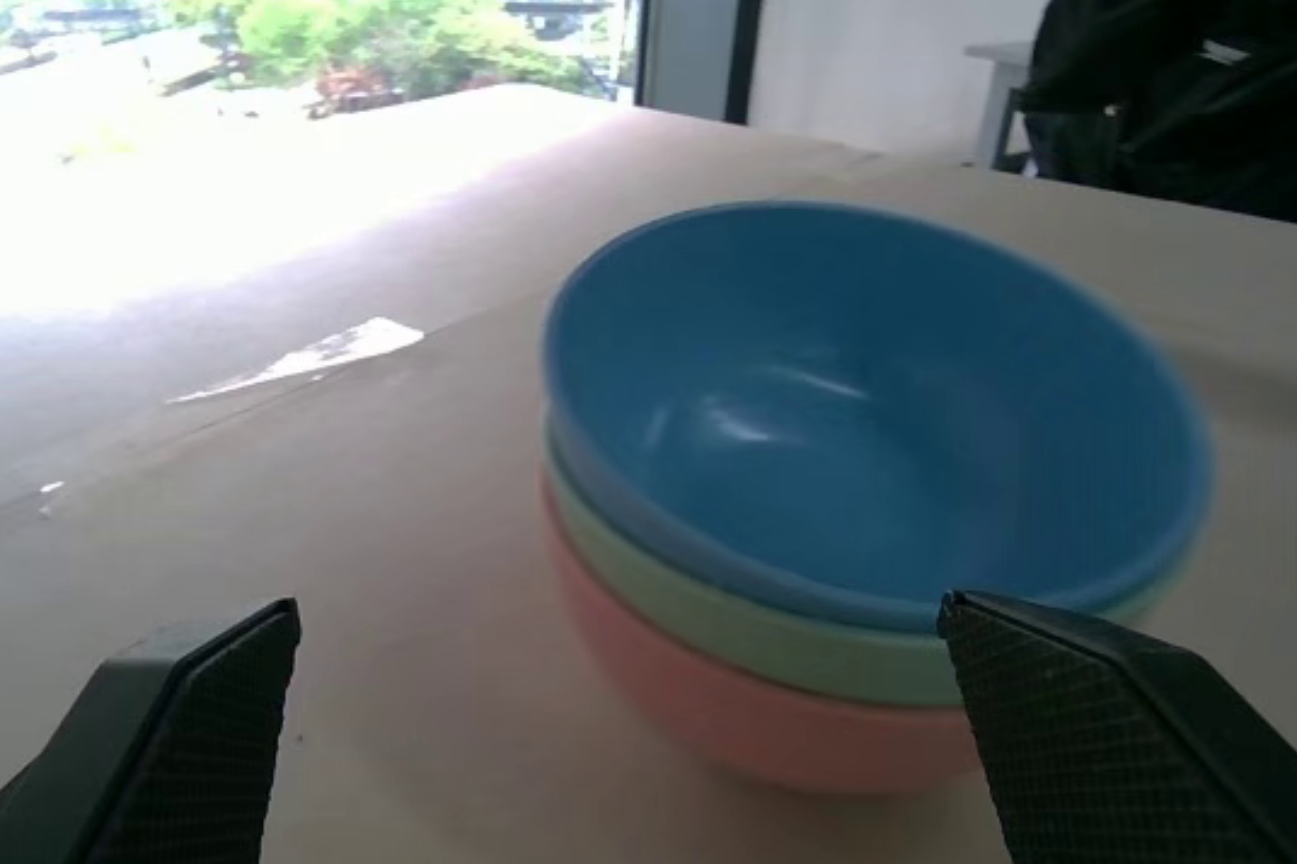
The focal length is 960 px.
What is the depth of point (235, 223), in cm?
57.9
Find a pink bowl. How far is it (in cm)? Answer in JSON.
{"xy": [780, 734], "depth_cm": 18.0}
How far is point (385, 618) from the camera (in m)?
0.27
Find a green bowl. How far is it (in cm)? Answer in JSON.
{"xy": [877, 666], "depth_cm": 16.0}
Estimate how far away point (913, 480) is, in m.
0.25
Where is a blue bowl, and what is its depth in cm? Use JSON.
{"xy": [843, 412], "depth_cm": 26.5}
